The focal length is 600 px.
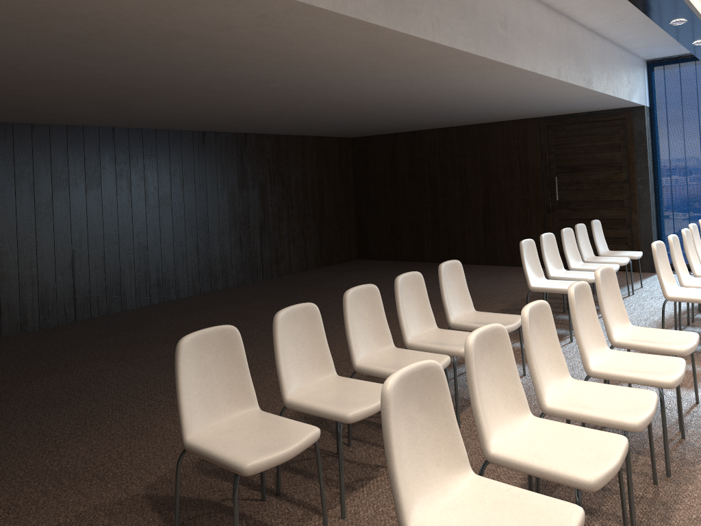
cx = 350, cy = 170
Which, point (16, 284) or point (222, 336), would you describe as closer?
point (222, 336)

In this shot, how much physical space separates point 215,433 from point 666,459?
7.32ft

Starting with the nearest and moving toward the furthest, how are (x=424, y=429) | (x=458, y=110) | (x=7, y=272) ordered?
1. (x=424, y=429)
2. (x=7, y=272)
3. (x=458, y=110)

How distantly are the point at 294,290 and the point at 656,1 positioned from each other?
6.06 m

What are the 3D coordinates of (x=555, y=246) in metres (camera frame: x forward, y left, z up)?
(6.58, -2.25, -0.84)

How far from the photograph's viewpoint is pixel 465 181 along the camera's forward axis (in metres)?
10.6

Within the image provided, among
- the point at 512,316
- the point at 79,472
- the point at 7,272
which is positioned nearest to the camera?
the point at 79,472

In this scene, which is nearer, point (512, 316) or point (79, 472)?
point (79, 472)

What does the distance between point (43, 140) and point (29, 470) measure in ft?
15.7

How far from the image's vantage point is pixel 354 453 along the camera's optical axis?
3444 millimetres

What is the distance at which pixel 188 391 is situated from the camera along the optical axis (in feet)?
8.85

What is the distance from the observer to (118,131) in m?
8.09

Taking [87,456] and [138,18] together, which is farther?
[87,456]

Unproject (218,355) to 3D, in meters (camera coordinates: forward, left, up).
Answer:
(2.88, 0.63, -0.89)

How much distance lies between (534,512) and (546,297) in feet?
14.9

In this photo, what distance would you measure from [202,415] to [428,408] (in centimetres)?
114

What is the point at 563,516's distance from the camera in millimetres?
1892

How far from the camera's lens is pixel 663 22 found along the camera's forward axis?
5711 millimetres

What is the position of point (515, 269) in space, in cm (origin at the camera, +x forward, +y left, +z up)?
(978, -268, -162)

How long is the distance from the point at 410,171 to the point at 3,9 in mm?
8944

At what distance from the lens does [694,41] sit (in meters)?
6.67

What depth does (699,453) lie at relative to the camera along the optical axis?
3236mm

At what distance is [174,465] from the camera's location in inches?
134
